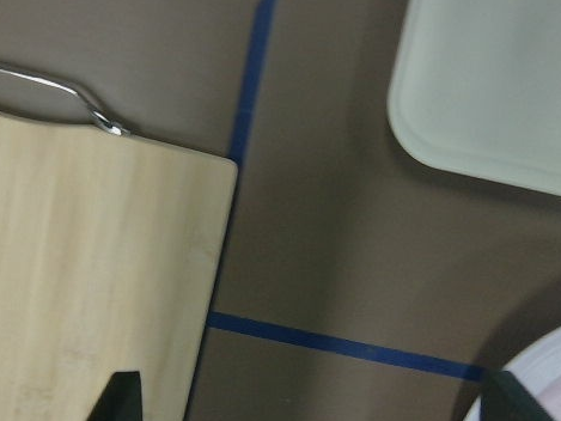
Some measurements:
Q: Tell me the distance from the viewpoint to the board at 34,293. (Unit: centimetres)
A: Estimated at 31.8 centimetres.
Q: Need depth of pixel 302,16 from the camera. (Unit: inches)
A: I'd estimate 12.1 inches.
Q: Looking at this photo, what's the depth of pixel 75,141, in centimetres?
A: Close to 30.5 centimetres.
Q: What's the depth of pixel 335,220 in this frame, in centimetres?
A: Around 33.2 centimetres.
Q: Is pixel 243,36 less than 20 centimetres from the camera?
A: no
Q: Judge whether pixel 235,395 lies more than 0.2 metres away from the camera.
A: yes
